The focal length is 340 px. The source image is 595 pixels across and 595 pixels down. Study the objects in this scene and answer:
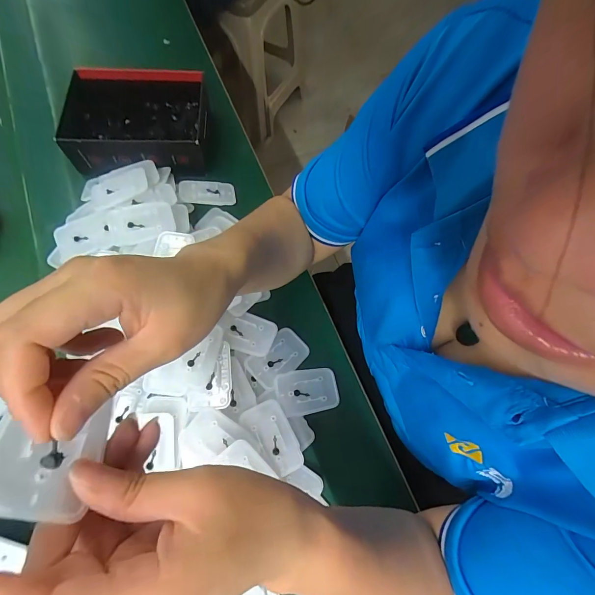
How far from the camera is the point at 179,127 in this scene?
0.478 m

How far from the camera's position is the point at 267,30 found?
4.013 feet

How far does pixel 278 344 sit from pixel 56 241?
290 mm

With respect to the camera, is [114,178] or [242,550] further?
[114,178]

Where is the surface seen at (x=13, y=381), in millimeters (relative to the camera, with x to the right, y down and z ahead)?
(-105, 31, 126)

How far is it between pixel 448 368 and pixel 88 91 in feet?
1.769

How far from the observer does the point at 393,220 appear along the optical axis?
0.873 feet

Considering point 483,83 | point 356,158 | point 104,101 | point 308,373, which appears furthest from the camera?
point 104,101

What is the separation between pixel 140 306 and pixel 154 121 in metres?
0.445

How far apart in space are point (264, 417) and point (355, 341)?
0.145 meters

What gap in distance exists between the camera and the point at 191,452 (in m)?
0.321

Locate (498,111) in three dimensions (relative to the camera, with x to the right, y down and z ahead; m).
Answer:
(0.110, -0.102, 0.188)

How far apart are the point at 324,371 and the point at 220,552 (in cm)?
25.0

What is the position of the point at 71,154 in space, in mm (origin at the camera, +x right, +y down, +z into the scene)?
(-278, -176, 420)

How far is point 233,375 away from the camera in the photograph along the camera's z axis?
35.9 cm

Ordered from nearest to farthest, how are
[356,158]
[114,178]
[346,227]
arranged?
[356,158], [346,227], [114,178]

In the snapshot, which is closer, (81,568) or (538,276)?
(538,276)

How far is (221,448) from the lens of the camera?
32.0 centimetres

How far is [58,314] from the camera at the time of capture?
0.433ft

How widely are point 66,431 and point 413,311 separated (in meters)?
0.231

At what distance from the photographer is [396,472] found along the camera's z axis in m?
0.349

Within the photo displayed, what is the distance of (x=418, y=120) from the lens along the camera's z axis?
22.4cm
